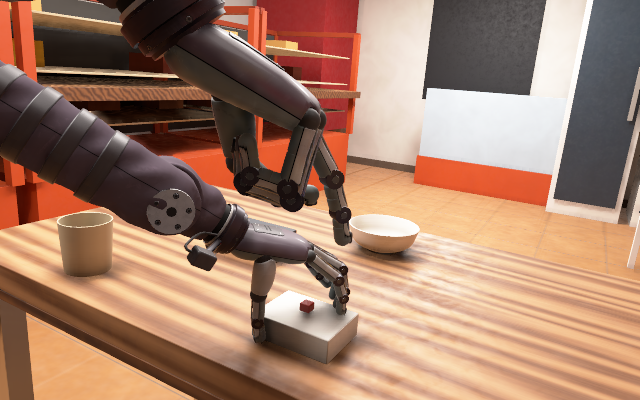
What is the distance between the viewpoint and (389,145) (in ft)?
21.758

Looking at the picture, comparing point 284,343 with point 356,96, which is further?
point 356,96

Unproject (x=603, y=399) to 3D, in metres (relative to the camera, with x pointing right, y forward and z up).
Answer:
(0.343, 0.574, -0.241)

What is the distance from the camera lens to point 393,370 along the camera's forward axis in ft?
1.972

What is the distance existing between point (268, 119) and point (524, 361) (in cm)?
53.9

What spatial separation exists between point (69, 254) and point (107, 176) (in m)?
0.419

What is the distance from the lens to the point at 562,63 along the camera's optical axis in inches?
212.97

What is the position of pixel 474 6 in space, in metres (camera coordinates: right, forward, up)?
(1.869, 5.737, 2.341)

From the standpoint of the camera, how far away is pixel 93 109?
10.820 ft

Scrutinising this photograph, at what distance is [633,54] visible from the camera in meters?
4.323

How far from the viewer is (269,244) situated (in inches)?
23.08

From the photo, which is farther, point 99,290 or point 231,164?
point 99,290

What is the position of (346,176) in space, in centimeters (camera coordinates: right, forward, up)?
(33.4, 597.4, 29.6)

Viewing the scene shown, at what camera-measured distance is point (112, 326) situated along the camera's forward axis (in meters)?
0.688

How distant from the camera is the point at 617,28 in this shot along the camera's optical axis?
4.345 metres

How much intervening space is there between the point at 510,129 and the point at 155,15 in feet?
17.881

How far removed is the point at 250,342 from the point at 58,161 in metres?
0.344

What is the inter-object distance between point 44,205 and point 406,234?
2168mm

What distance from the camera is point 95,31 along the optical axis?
3489 mm

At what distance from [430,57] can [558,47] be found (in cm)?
147.7

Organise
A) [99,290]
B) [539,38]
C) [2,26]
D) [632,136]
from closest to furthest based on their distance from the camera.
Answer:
1. [99,290]
2. [2,26]
3. [632,136]
4. [539,38]

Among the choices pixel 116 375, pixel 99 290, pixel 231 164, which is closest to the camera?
pixel 231 164

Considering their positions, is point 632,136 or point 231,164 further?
point 632,136
